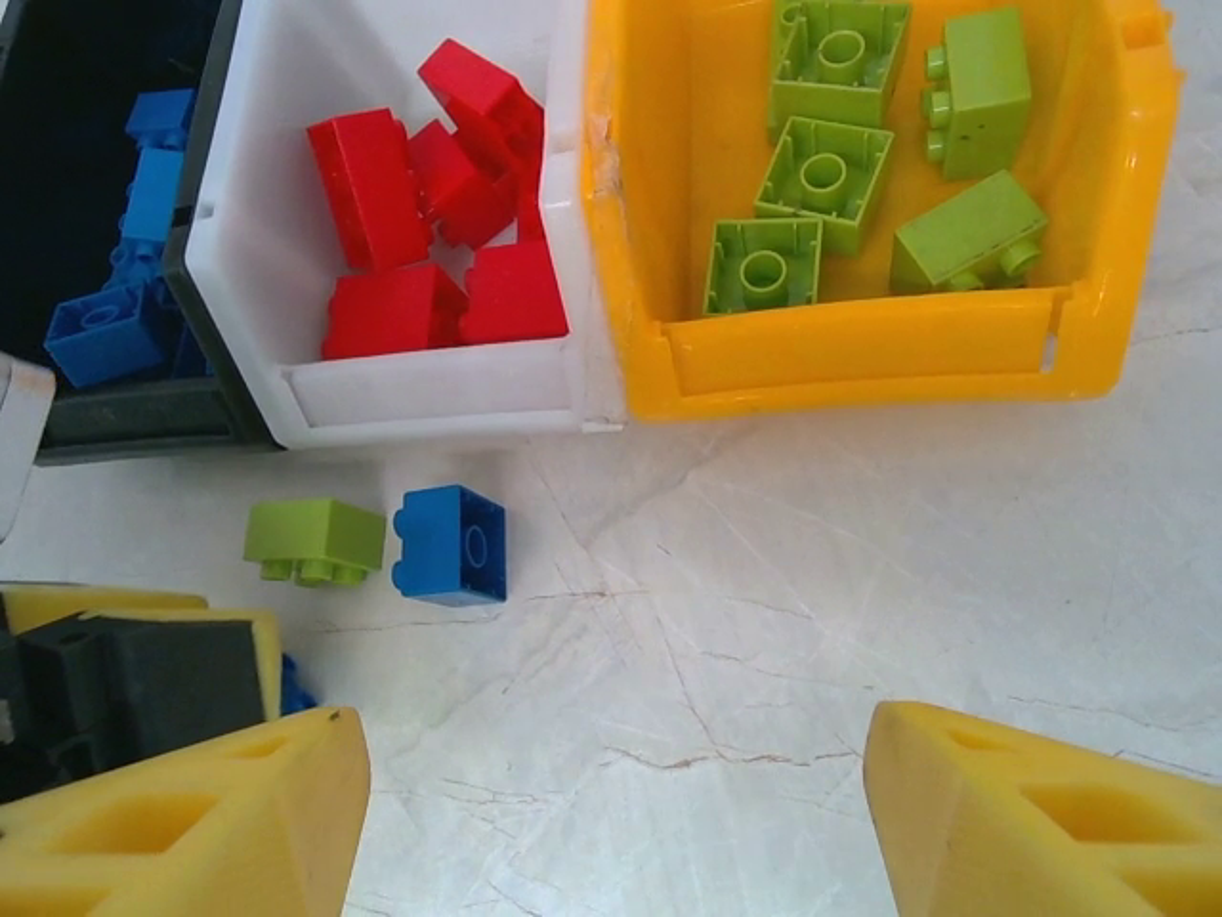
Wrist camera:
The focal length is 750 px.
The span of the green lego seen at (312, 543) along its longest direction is 4.3 centimetres.
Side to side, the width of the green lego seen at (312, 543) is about 2.8 centimetres.
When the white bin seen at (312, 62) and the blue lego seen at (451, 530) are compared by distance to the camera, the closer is the blue lego.
